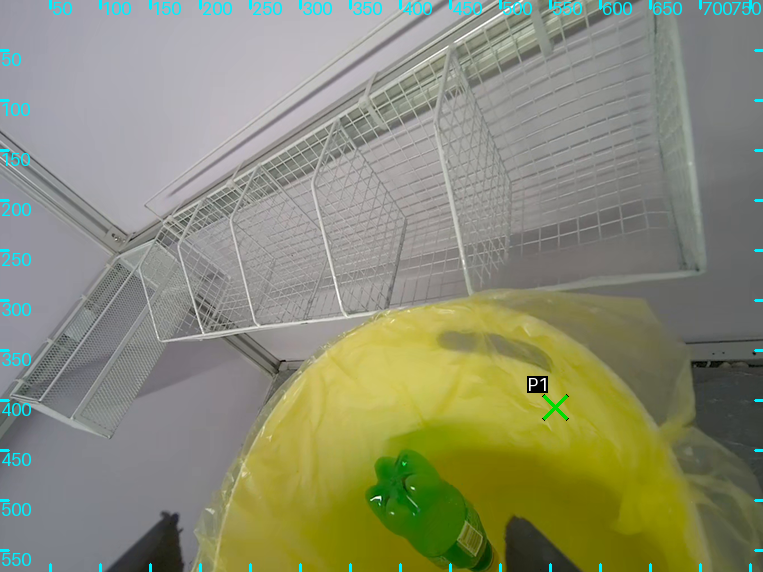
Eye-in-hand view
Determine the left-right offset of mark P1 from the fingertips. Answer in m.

Right: 0.150m

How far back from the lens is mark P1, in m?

0.262m

